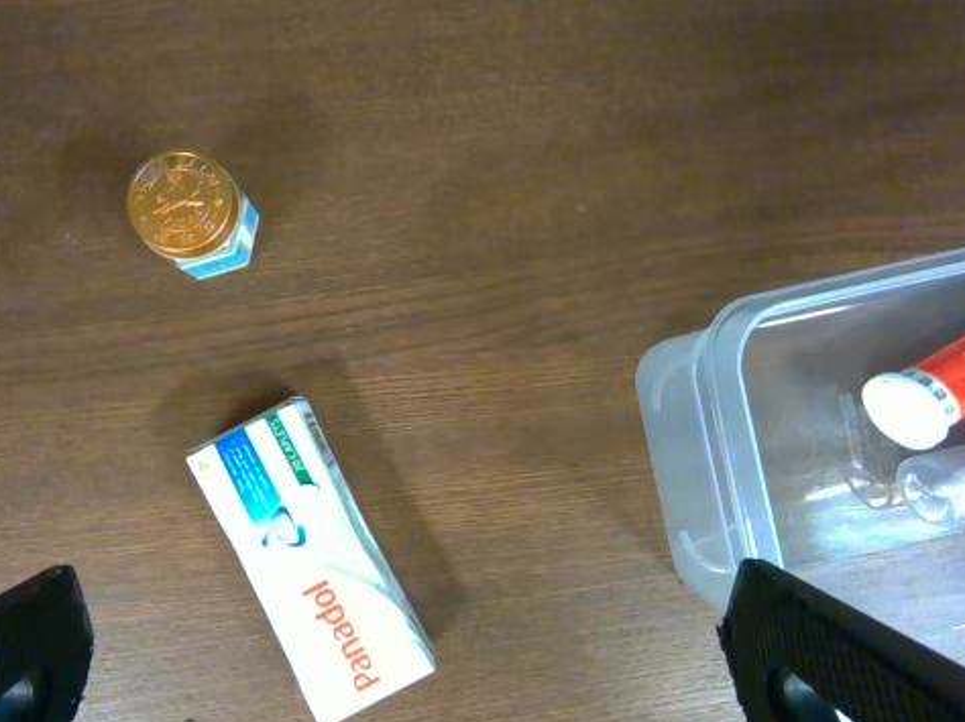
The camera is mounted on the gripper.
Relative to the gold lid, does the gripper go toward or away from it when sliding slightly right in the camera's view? Away from
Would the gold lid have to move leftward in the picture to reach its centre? No
